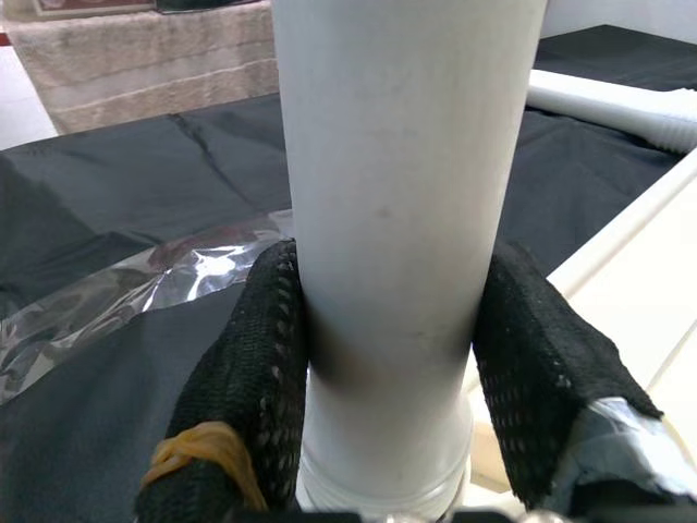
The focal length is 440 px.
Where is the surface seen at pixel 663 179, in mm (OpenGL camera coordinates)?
(202, 50, -283)

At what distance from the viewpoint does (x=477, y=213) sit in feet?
0.21

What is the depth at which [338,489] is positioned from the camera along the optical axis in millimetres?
98

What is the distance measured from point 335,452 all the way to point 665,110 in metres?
0.40

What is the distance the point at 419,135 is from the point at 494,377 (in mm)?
44

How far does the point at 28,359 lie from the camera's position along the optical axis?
7.95 inches

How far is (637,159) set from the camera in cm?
35.1

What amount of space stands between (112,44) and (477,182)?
877mm

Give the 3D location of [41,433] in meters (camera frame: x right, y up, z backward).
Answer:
(-0.123, -0.070, -0.176)

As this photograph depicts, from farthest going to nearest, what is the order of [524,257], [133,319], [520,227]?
[520,227] → [133,319] → [524,257]

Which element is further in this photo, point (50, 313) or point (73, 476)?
point (50, 313)

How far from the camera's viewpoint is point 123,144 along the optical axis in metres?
0.38

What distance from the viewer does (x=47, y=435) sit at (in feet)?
0.58

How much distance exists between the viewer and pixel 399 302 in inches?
2.73

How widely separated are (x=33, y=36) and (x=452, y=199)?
2.893ft

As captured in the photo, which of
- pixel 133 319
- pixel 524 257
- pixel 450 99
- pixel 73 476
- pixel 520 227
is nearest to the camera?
pixel 450 99

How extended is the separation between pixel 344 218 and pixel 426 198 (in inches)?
0.48

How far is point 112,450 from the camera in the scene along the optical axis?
17.1cm

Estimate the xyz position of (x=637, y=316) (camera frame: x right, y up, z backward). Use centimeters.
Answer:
(12.1, -2.5, -18.4)

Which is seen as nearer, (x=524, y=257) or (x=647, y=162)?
(x=524, y=257)

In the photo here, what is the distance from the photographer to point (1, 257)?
0.26 m

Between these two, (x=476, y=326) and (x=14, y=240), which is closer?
(x=476, y=326)
